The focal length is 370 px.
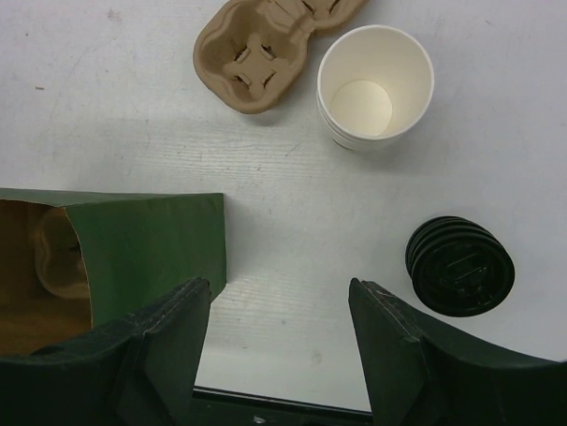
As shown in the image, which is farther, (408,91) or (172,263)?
(408,91)

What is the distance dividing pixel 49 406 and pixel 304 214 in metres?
0.39

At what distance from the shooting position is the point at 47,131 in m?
0.46

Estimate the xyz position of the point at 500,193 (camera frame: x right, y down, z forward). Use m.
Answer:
(0.244, -0.022, 0.413)

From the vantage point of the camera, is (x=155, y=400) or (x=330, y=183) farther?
(x=330, y=183)

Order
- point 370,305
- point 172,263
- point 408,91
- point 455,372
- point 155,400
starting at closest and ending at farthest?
point 455,372 < point 155,400 < point 370,305 < point 172,263 < point 408,91

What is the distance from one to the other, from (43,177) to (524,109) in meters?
0.58

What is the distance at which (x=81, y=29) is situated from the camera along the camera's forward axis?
447mm

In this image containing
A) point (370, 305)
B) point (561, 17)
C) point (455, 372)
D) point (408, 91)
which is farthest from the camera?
point (561, 17)

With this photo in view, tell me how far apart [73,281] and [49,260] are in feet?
0.12

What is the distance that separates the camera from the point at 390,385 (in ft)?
0.29

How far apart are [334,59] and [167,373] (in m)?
0.27

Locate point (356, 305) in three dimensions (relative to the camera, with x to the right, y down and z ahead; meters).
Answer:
(0.026, 0.033, 0.132)

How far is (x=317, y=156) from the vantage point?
1.407 ft

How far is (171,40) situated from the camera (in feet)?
1.44

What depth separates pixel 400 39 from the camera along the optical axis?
28.5 cm

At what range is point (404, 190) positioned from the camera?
1.384ft

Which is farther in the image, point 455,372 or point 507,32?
point 507,32

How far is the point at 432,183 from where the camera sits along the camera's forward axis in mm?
419

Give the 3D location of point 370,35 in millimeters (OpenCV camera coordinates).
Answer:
(68, -140, 289)

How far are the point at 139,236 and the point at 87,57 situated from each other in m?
0.34

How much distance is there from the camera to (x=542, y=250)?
1.349ft

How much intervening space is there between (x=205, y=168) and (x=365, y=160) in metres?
0.19
